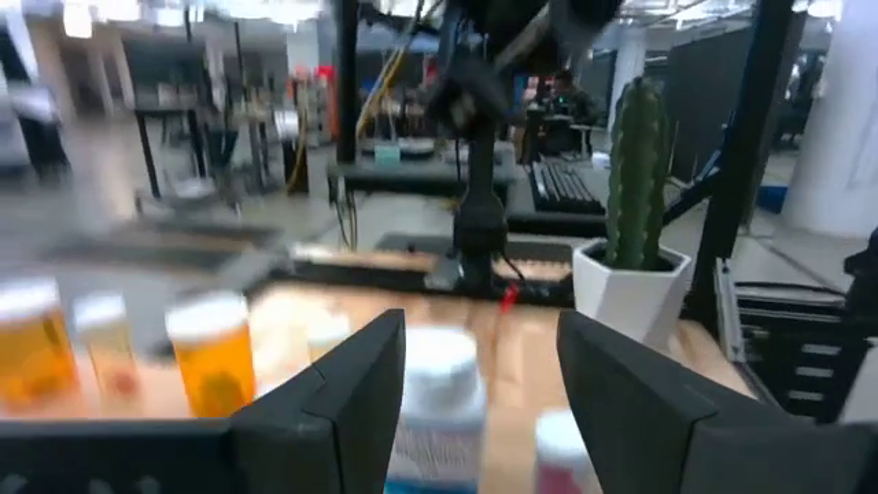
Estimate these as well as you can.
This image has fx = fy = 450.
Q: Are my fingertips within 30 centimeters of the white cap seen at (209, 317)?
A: Yep.
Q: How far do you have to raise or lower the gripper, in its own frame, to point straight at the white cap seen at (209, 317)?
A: 7.0 centimeters down.
